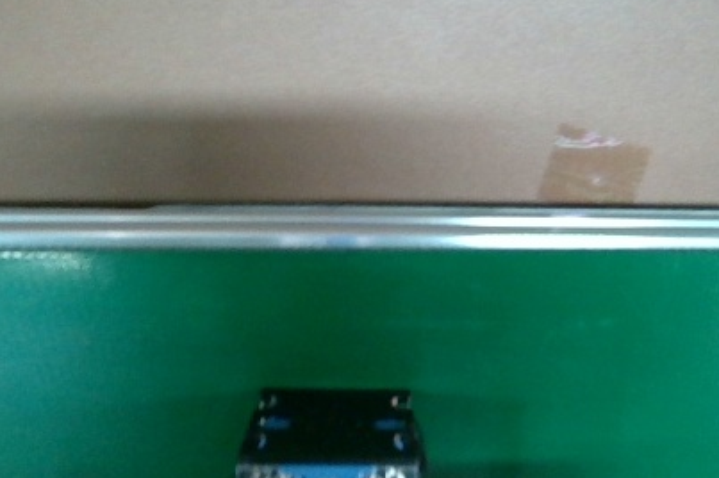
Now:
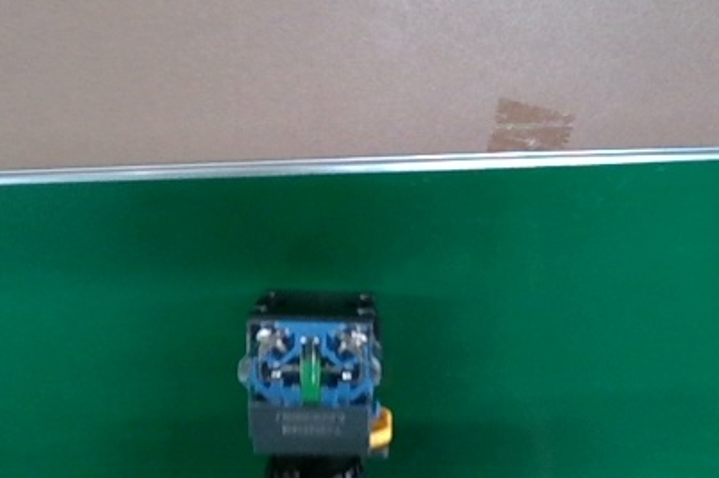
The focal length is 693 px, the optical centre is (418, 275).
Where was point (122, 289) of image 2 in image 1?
[58, 389]
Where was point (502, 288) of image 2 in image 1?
[577, 400]
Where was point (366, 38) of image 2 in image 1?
[396, 37]
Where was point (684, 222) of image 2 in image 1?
out of view
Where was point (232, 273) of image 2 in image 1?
[214, 372]
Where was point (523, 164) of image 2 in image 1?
[622, 243]
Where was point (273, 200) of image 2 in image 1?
[275, 278]
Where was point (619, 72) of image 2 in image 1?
[713, 97]
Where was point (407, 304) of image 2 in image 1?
[450, 416]
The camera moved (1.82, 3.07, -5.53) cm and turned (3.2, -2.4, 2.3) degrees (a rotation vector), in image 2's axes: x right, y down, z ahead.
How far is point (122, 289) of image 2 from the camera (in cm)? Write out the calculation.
Match in image 1: (58, 389)
Lens distortion: small
Without the rotation = (58, 389) rotated by (-3.2, 2.4, -2.3) degrees = (96, 440)
Parallax in y = 440 − 289 = 151 px
Pixels from centre = 440 − 275 = 165 px
Depth = (focal length × move down − pixels from centre × move ahead) ÷ parallax = (693 × 3.07 − 165 × (-5.53)) ÷ 151 = (2127.51 − (-912.45)) ÷ 151 = 3039.96 ÷ 151 = 20.1 cm
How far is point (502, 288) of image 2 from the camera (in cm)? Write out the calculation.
Match in image 1: (577, 400)
Lens distortion: small
Without the rotation = (577, 400) rotated by (-3.2, 2.4, -2.3) degrees = (616, 435)
Parallax in y = 435 − 288 = 147 px
Pixels from centre = 435 − 275 = 160 px
Depth = (focal length × move down − pixels from centre × move ahead) ÷ parallax = (693 × 3.07 − 160 × (-5.53)) ÷ 147 = (2127.51 − (-884.8)) ÷ 147 = 3012.31 ÷ 147 = 20.5 cm
